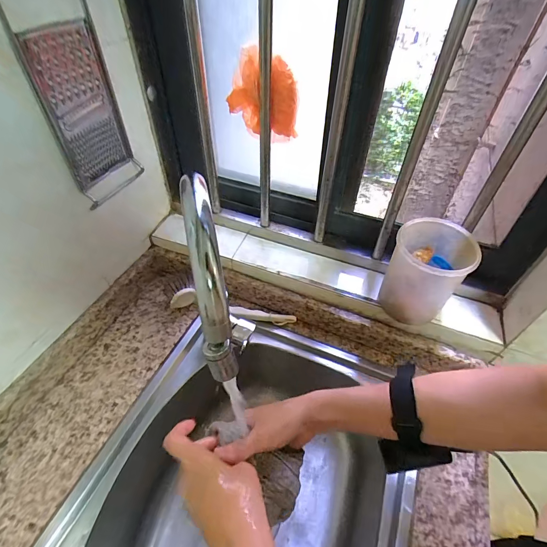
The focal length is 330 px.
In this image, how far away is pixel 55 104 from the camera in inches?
14.83

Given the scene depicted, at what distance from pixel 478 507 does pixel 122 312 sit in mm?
588

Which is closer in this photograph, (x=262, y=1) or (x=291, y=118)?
(x=262, y=1)

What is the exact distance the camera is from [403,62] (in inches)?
20.18

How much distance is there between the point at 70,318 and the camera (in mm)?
490

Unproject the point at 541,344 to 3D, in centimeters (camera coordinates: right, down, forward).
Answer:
(36.0, 9.5, 43.8)

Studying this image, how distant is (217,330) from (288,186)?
1.364ft

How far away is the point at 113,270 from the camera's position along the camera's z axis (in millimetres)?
539

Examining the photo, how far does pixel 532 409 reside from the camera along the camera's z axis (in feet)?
0.914

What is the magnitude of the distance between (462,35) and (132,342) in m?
0.601

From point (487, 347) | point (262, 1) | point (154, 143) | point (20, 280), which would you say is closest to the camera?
point (262, 1)

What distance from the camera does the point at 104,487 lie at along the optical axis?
0.413 m

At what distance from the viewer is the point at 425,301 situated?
43.2 centimetres

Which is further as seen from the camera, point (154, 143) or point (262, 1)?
point (154, 143)

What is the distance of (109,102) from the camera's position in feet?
1.468

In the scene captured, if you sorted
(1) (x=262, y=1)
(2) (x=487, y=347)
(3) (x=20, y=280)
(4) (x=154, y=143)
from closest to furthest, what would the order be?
(1) (x=262, y=1) → (3) (x=20, y=280) → (2) (x=487, y=347) → (4) (x=154, y=143)

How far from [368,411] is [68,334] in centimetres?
42.9

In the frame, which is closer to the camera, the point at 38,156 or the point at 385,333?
the point at 38,156

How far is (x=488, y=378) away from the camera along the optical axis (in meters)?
0.299

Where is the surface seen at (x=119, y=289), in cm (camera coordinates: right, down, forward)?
(-26.3, 2.8, 55.7)

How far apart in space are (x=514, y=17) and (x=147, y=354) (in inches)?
24.66

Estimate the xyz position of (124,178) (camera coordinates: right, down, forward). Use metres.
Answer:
(-0.229, -0.147, 0.504)

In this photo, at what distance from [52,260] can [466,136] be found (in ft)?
1.870
